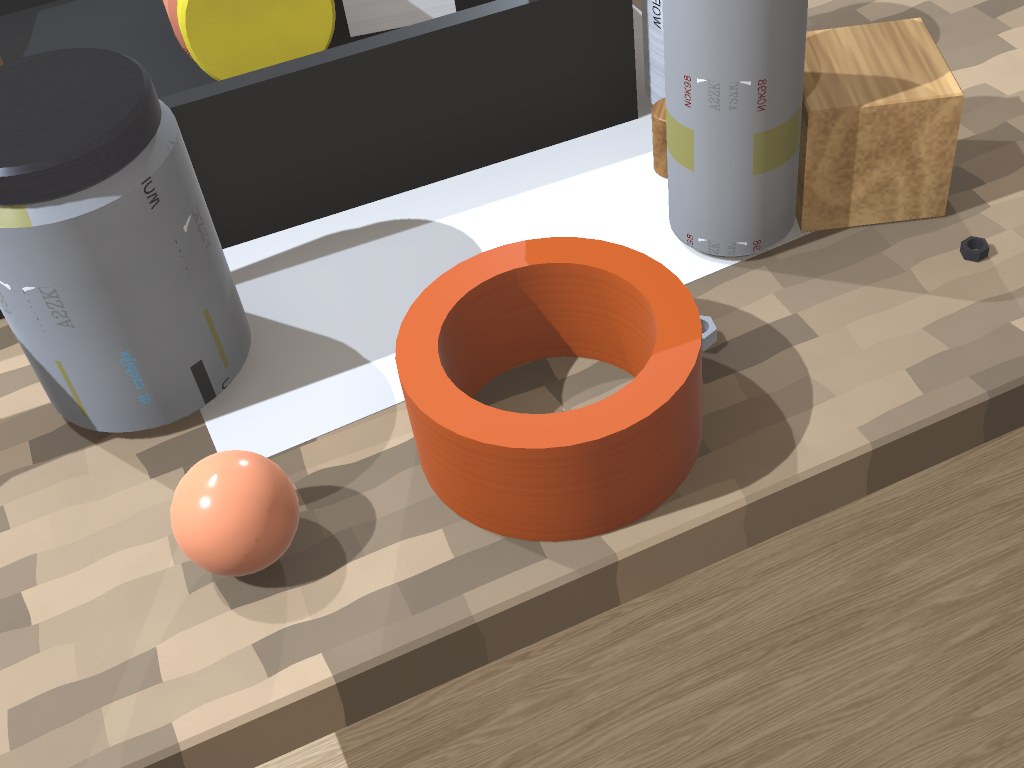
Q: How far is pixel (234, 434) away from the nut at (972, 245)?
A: 12.0 inches
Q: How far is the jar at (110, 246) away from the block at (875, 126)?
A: 11.5 inches
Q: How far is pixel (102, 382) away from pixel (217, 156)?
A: 4.9 inches
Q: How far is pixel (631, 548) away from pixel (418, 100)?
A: 9.3 inches
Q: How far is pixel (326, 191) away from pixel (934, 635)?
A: 30.0 inches
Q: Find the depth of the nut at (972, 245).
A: 19.9 inches
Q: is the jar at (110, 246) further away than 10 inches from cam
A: yes
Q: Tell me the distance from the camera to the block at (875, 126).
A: 19.2 inches
